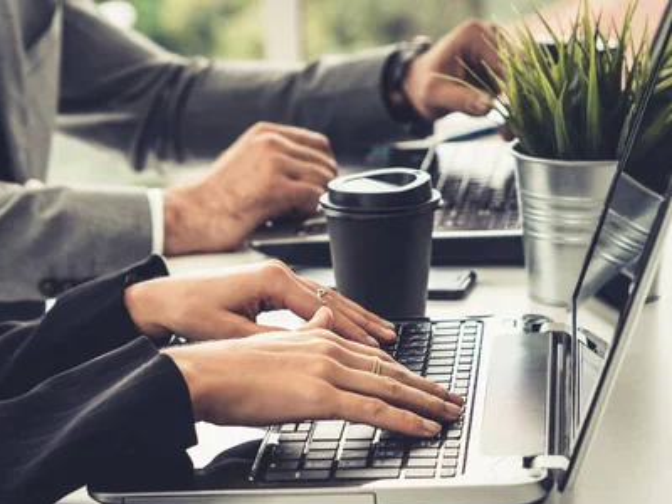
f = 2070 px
what depth is the laptop keyboard at <382, 446> at
Tell me briefly.
The camera is 1.17 m from the laptop keyboard at <382, 446>.
what depth is the metal plant pot at <558, 219> at
Tell me briefly.
The camera is 1.44 m from the metal plant pot at <558, 219>.
what depth is the spot at pixel <113, 215> at
Tell me briefly.
The camera is 1.67 m from the spot at pixel <113, 215>.
what depth is the spot at pixel <541, 266> at
Tell me briefly.
The camera is 1.47 m from the spot at pixel <541, 266>.
what depth is the laptop at <461, 209> at
Tell me briefly.
The camera is 1.68 m from the laptop at <461, 209>.
what depth is the spot at pixel <509, 425> at
Tell me briefly.
The camera is 1.17 m from the spot at pixel <509, 425>.
Measure the laptop at <461, 209> to the spot at pixel <541, 266>, straight line. Tell me briefly.
Estimated: 0.21 m.
What is the distance between the camera and the spot at pixel <131, 464>? Tell me briefly.
I'd say 1.15 m.
